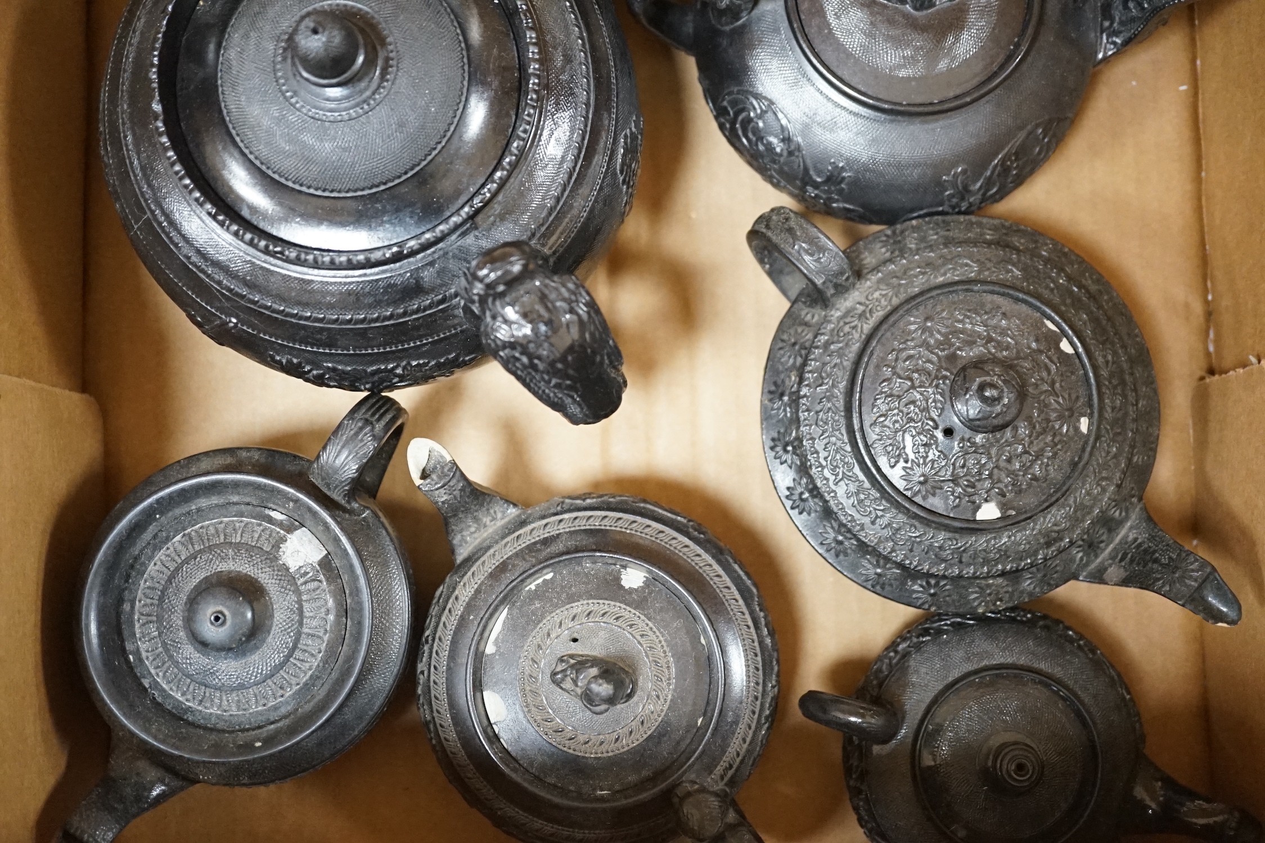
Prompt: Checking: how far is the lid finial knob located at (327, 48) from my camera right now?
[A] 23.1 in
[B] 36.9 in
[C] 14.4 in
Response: [C]

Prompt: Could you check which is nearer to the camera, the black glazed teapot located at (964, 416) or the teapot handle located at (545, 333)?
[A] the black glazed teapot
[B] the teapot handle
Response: [B]

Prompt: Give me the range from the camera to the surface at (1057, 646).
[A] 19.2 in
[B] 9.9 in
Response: [A]

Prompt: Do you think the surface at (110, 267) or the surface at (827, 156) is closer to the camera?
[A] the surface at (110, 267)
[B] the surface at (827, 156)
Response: [B]

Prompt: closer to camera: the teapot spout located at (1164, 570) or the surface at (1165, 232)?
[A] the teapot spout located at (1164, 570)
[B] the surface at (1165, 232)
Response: [A]

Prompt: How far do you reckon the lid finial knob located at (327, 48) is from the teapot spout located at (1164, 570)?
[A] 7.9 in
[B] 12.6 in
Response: [B]

